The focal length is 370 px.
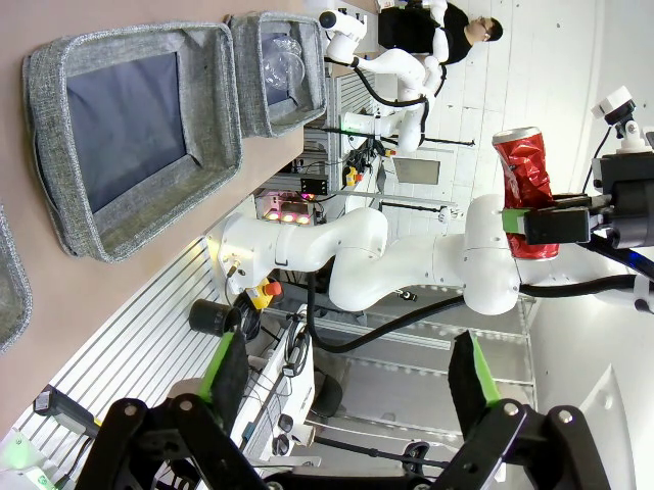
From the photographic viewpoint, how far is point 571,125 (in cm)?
269.4

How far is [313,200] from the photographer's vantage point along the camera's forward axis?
246.3 centimetres

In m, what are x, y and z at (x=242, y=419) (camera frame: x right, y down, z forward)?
(-0.242, 0.463, 0.921)

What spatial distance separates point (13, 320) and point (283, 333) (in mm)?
951

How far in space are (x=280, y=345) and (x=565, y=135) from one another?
310.7 cm

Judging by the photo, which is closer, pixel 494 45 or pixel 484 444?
pixel 484 444

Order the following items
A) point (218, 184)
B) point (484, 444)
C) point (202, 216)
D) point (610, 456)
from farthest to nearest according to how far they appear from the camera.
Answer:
point (610, 456), point (202, 216), point (218, 184), point (484, 444)

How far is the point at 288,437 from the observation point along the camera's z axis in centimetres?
126.6

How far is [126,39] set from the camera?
1.082 ft

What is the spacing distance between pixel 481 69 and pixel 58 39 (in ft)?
10.622

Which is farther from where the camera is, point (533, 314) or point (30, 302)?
point (533, 314)

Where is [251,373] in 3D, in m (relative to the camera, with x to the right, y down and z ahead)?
(-0.234, 0.363, 1.033)

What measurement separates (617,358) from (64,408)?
8.875ft

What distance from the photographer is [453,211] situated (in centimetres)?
309.5

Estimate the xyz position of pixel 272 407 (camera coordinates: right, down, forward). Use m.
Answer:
(-0.184, 0.495, 1.079)

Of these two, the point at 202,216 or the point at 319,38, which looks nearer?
the point at 202,216

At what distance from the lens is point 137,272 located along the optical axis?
1.478 feet

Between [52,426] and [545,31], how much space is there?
11.973ft

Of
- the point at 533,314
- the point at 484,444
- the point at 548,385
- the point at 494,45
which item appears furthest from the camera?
the point at 533,314

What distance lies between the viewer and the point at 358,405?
320.5cm

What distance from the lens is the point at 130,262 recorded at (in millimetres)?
435

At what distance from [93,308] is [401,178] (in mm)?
2643

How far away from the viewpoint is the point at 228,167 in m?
0.528
